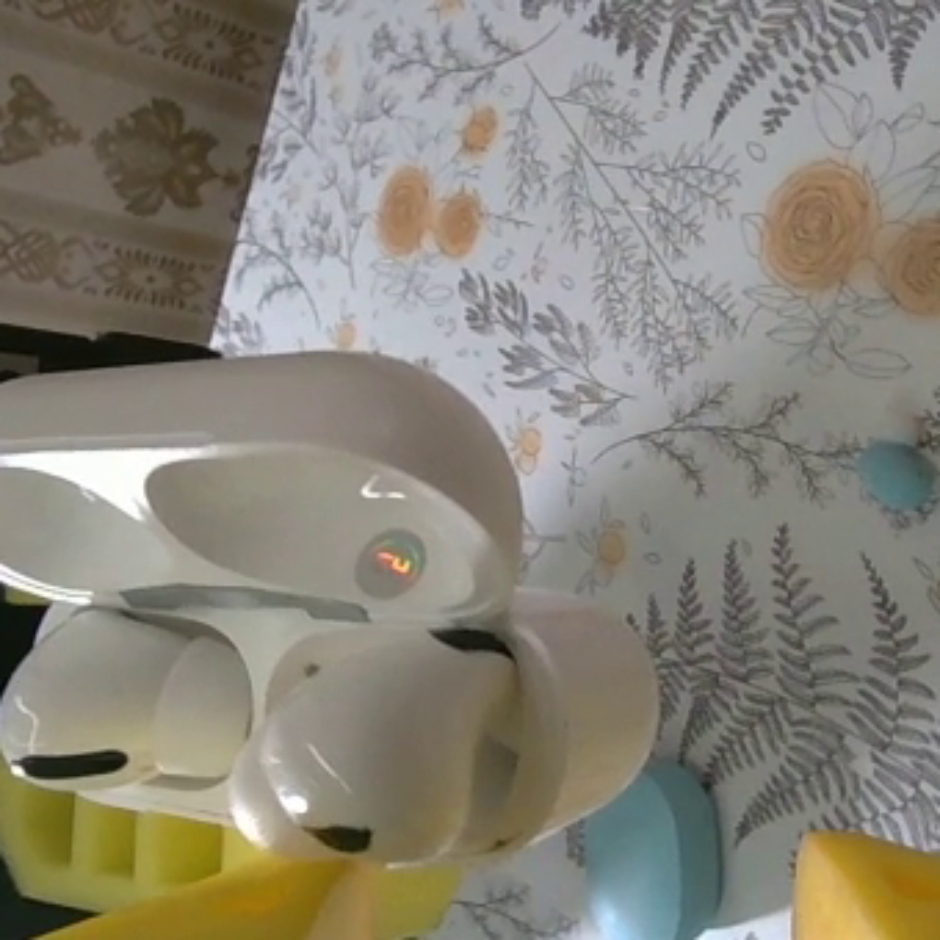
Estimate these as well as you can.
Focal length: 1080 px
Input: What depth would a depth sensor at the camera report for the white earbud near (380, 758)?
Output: 79 millimeters
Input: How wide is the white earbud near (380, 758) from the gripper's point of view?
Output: 20 millimeters
